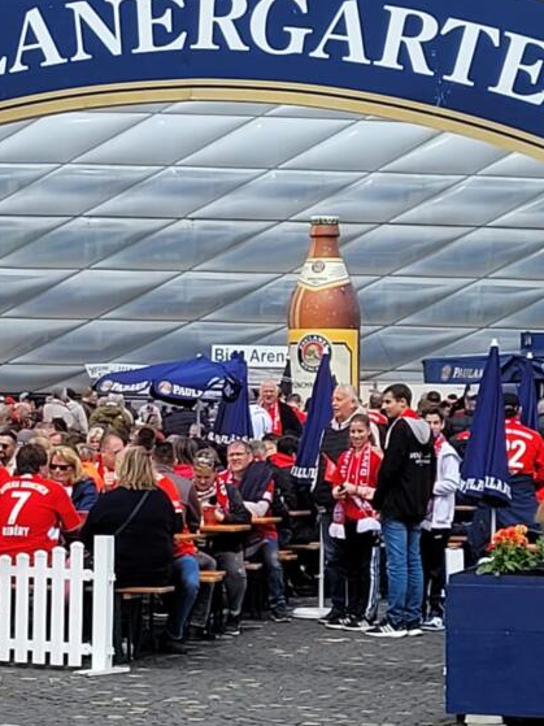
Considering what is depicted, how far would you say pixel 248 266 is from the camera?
6454 cm

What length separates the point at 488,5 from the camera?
43.2 feet

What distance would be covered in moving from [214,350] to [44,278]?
25037 millimetres

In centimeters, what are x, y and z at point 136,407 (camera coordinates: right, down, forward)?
(-218, 71, 3612)

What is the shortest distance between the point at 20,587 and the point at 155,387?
53.1 feet

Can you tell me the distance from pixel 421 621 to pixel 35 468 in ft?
11.0

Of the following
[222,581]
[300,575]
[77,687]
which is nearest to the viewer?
[77,687]

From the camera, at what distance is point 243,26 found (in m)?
13.6

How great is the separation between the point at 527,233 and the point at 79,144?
1314cm

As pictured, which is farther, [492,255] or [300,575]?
[492,255]

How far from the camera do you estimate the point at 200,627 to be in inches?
611

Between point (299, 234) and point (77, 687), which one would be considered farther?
point (299, 234)

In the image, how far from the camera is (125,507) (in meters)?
14.0

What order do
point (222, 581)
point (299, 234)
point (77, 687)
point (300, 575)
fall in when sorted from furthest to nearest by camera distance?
point (299, 234) → point (300, 575) → point (222, 581) → point (77, 687)

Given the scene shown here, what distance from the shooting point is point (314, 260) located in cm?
5155

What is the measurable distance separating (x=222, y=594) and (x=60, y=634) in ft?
8.26

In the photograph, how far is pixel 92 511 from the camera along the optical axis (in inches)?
556

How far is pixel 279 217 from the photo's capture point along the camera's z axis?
64295 millimetres

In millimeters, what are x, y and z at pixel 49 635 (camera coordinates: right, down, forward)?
(-1378, 1693, 13843)

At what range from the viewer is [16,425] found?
78.4 ft

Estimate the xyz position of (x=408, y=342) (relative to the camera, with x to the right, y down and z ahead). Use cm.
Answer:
(394, -60, 6512)

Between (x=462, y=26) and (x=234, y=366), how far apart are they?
14949mm

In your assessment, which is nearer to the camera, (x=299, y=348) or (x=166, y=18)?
(x=166, y=18)
